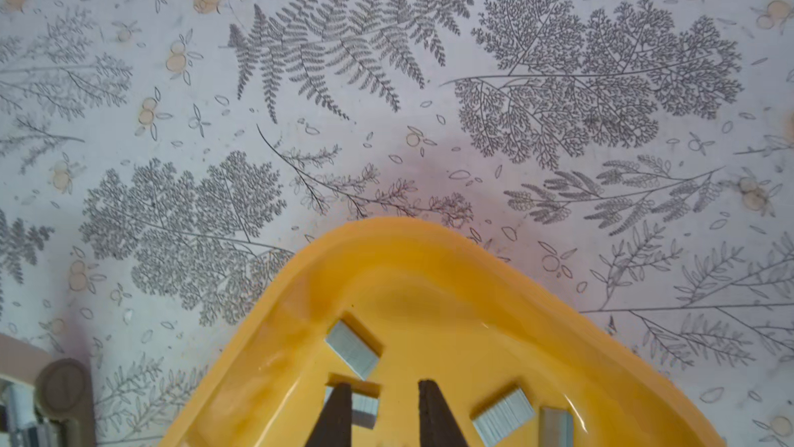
If the yellow tray at pixel (467, 325) were picked up and set down at the beige stapler, which way would it have moved across the image: left or right? Answer in JSON.
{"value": "left"}
Toward which side of the frame must the beige stapler be moved to get to the grey staple strip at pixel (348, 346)? Say left or right. Answer in JSON.
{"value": "right"}
